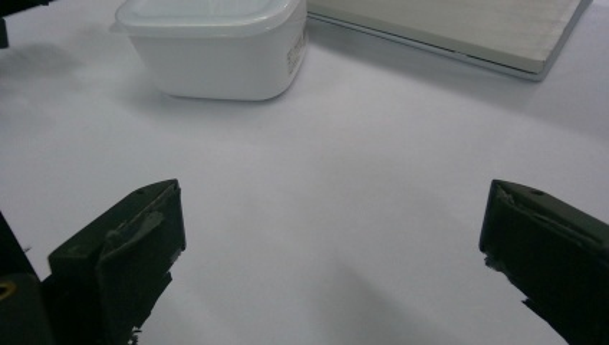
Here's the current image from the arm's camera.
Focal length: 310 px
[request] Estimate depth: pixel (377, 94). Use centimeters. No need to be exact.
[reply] 24 cm
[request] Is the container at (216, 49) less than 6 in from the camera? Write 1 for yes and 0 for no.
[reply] 0
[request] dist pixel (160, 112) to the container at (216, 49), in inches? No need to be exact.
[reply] 3 in
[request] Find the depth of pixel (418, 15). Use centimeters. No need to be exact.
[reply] 27 cm
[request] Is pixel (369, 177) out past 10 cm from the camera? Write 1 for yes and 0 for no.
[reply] 1
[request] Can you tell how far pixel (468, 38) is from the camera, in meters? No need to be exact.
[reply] 0.24 m
